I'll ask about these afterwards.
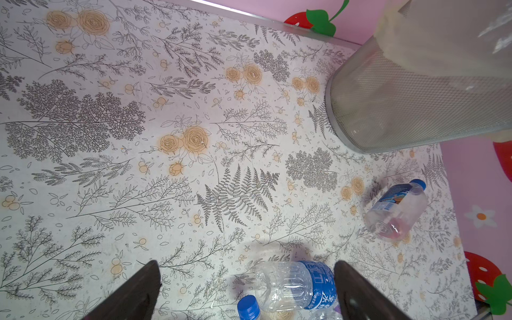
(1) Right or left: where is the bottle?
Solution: right
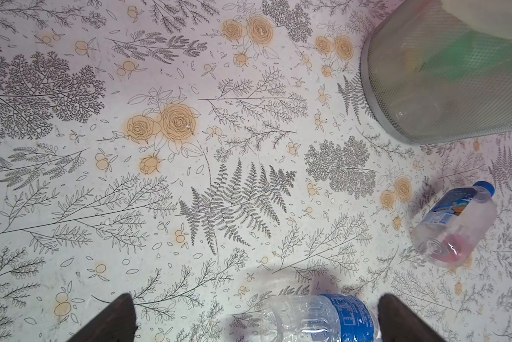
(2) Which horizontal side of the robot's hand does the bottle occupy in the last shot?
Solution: right
